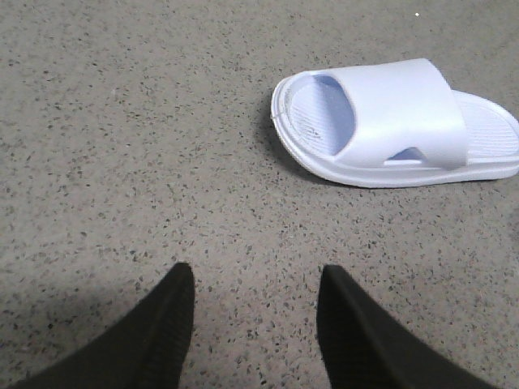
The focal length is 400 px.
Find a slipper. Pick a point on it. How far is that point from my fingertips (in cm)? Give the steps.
Where the fingertips would meet: pixel (258, 292), depth ≈ 11.6 cm
Slipper: pixel (388, 125), depth ≈ 25.5 cm
Forward = object depth − fingertip depth = 25.5 − 11.6 = 13.9 cm
Right of the fingertips ≈ 8.2 cm
Down from the fingertips ≈ -6.7 cm
Distance = √(forward² + right² + down²) = √(13.9² + 8.2² + (-6.7)²) = 17.5 cm
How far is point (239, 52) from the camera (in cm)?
31.9
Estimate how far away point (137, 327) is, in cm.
7.7
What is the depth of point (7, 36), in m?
0.251
